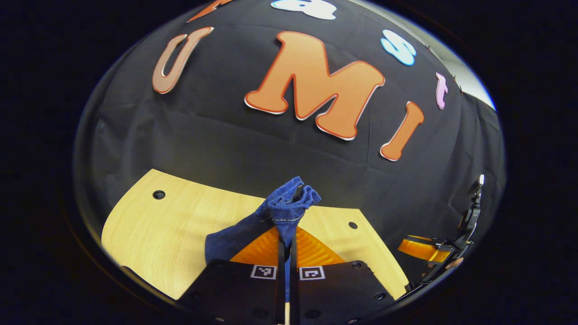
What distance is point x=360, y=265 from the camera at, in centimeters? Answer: Somewhere near 5.5 cm.
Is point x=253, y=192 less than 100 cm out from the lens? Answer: Yes
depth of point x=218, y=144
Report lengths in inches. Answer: That's 15.6 in.
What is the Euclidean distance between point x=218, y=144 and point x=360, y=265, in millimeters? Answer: ~448 mm
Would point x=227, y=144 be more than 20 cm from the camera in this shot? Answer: Yes
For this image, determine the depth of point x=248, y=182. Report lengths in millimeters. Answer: Approximately 518 mm.
